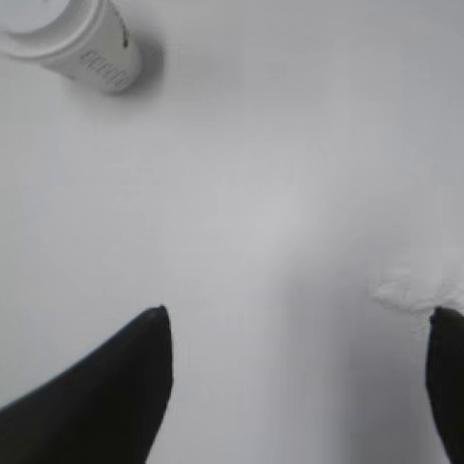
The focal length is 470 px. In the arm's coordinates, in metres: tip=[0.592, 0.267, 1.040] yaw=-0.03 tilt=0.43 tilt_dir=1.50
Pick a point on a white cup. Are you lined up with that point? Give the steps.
White cup: at (73, 39)
Spot straight below the gripper: (286, 280)
Error right in the picture ~ -0.134 m
Error up in the picture ~ 0.152 m
Picture right, in the arm's axes = (cos(yaw), sin(yaw)) = (cos(-0.03), sin(-0.03)) = (1.000, -0.030)
Picture up, in the arm's axes = (-sin(yaw), cos(yaw)) = (0.030, 1.000)
Move = error right * picture right + error up * picture up = -0.134 * (1.000, -0.030) + 0.152 * (0.030, 1.000) = (-0.129, 0.156) m
Goal = tip + move = (0.592, 0.267) + (-0.129, 0.156) = (0.463, 0.423) m
Length of the move = sqrt((-0.129)**2 + 0.156**2) = 0.202 m
Lined up (within 0.02 m)? 0.202 >= 0.02, so no
